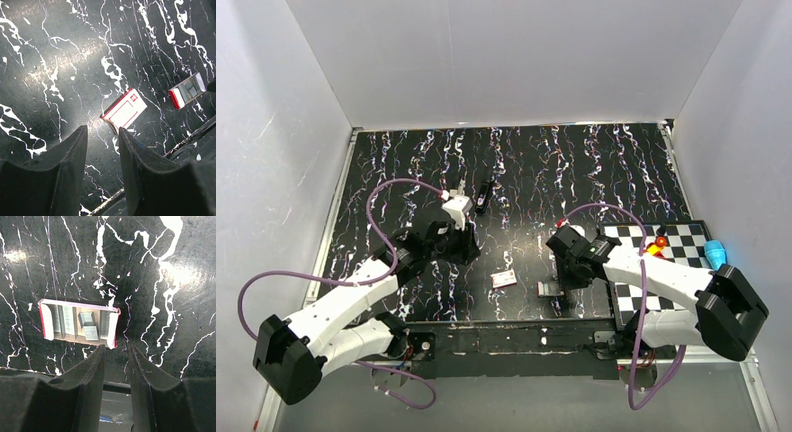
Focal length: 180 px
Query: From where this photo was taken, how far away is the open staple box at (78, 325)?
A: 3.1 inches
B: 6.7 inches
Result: B: 6.7 inches
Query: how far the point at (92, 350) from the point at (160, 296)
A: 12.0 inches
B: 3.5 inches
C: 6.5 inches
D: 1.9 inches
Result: B: 3.5 inches
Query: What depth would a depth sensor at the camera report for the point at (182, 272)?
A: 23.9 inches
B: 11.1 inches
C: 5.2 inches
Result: C: 5.2 inches
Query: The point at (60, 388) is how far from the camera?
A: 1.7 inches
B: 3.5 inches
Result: A: 1.7 inches
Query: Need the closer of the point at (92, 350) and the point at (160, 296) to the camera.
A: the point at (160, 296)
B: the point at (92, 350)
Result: A: the point at (160, 296)
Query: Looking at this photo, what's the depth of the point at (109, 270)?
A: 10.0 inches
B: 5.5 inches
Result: B: 5.5 inches
